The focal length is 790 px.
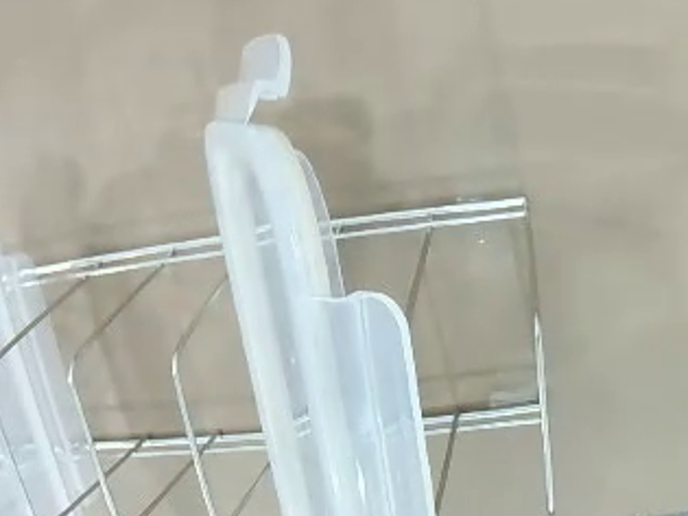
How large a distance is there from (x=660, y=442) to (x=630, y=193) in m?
0.114

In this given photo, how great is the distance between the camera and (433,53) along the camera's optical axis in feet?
0.961

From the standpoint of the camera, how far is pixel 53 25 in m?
0.316

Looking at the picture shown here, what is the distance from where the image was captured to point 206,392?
14.01 inches

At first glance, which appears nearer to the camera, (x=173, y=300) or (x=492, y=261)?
(x=492, y=261)

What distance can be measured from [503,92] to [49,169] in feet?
0.648

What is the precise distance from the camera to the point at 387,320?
158 millimetres

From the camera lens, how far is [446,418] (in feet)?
1.100

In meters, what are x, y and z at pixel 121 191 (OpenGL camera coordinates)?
(-0.096, 0.030, -0.333)

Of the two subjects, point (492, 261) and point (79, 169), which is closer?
point (492, 261)

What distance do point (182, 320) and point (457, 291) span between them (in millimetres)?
122

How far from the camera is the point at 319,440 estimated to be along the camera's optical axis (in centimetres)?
17.0

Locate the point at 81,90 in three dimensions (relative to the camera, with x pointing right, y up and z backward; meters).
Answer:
(-0.112, 0.072, -0.322)

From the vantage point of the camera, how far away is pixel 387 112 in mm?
303

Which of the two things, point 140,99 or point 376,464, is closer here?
point 376,464

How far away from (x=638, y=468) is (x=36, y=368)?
27.5 cm

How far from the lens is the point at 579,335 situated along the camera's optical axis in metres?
0.315
